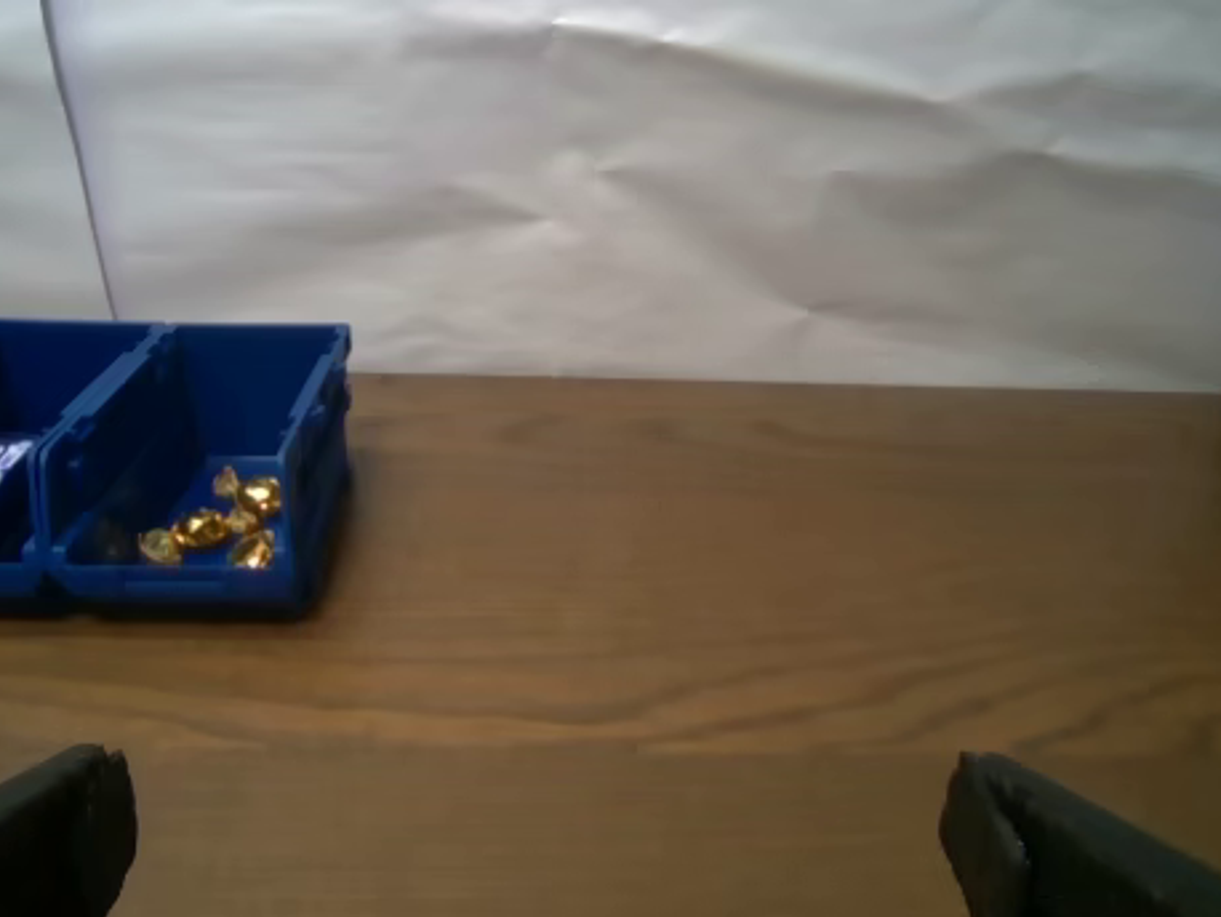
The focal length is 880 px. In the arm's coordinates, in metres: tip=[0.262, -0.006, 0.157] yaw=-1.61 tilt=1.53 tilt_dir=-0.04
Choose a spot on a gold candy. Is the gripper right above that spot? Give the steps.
Gold candy: pixel (158, 545)
Going straight down, the gripper lands: below the picture
Gap right in the picture ≈ -0.181 m
Gap up in the picture ≈ 0.263 m
Picture right, in the arm's axes = (cos(yaw), sin(yaw)) = (cos(-1.61), sin(-1.61)) = (-0.039, -0.999)
Picture up, in the arm's axes = (-sin(yaw), cos(yaw)) = (0.999, -0.039)
Move = gap right * picture right + gap up * picture up = -0.181 * (-0.039, -0.999) + 0.263 * (0.999, -0.039) = (0.270, 0.171) m
New position = tip + move = (0.262, -0.006) + (0.270, 0.171) = (0.532, 0.165) m
Distance to move = sqrt(0.270^2 + 0.171^2) = 0.320 m
Lined up (within 0.02 m)? 0.320 >= 0.02, so no
